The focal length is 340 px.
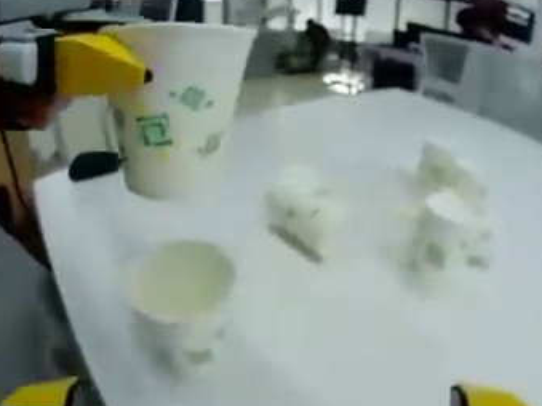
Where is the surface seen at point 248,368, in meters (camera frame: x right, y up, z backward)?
(-0.016, -0.120, -0.226)

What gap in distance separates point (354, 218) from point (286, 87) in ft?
15.03

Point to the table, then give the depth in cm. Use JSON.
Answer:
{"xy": [406, 376], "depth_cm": 21.6}

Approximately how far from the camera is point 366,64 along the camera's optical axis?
15.998 ft

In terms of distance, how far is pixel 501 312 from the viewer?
264 millimetres

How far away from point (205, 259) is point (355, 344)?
139 millimetres

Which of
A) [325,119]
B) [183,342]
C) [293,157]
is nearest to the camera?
[183,342]

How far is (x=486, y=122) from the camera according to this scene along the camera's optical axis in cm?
92.6

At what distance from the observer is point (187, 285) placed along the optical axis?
0.609 feet

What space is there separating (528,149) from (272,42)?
497.4 cm

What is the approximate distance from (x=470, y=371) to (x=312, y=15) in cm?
627.4

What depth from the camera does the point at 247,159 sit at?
554mm

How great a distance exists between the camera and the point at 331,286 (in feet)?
0.99

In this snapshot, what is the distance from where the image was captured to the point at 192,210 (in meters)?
0.42

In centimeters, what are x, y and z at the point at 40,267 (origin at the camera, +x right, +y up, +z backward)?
(-25.3, -6.5, -30.6)

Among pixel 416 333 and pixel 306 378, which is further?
pixel 416 333

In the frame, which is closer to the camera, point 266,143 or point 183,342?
point 183,342

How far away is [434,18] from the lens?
447.5 centimetres
